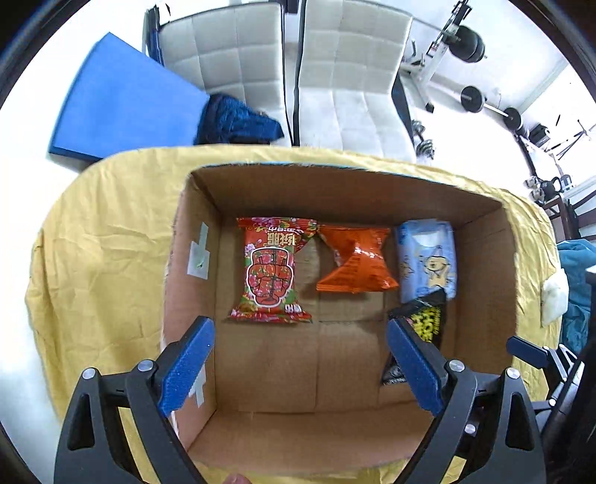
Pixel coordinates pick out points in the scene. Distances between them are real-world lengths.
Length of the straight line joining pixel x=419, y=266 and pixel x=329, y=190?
12.9 centimeters.
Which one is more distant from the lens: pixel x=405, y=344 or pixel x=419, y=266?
Pixel x=419, y=266.
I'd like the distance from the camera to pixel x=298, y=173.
17.1 centimeters.
